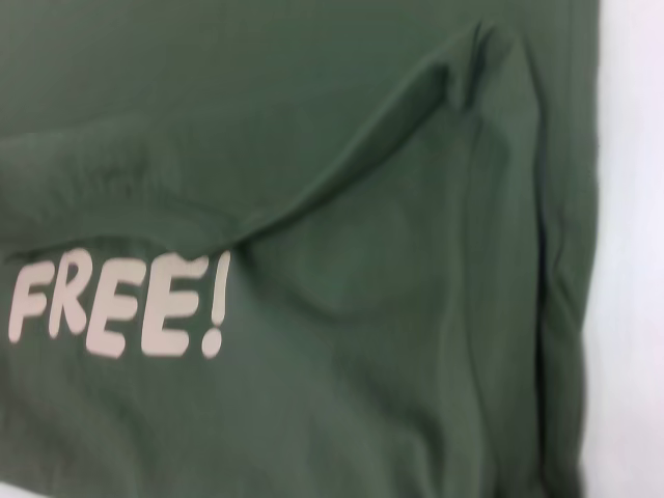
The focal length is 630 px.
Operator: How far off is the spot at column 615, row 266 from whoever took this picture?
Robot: The camera sees the spot at column 615, row 266 at a depth of 240 millimeters.
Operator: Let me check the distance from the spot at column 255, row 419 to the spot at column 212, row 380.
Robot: The spot at column 255, row 419 and the spot at column 212, row 380 sit about 34 millimeters from each other.
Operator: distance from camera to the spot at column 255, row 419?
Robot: The spot at column 255, row 419 is at a depth of 290 millimeters.
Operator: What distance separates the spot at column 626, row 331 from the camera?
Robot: The camera sees the spot at column 626, row 331 at a depth of 232 millimeters.
